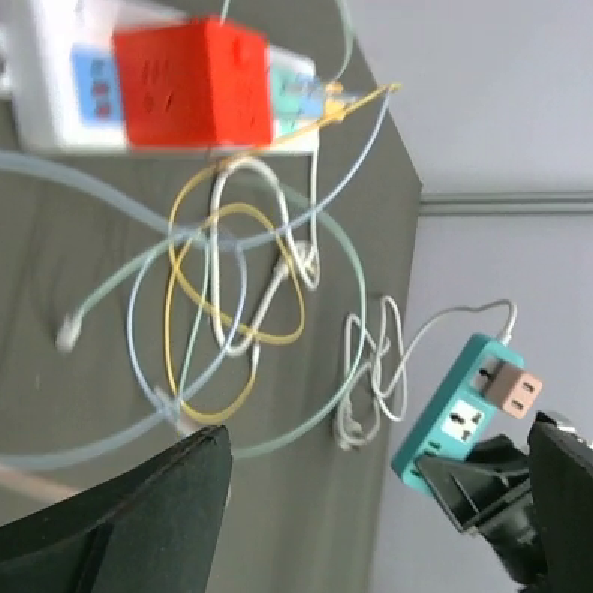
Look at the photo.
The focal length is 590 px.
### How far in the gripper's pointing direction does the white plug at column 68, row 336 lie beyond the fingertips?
Something like 5.3 in.

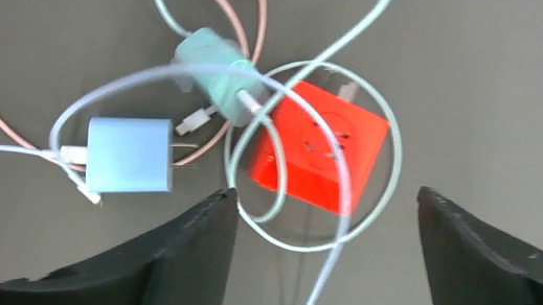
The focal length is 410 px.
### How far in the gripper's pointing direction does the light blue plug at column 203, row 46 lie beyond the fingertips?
Something like 4.0 in.

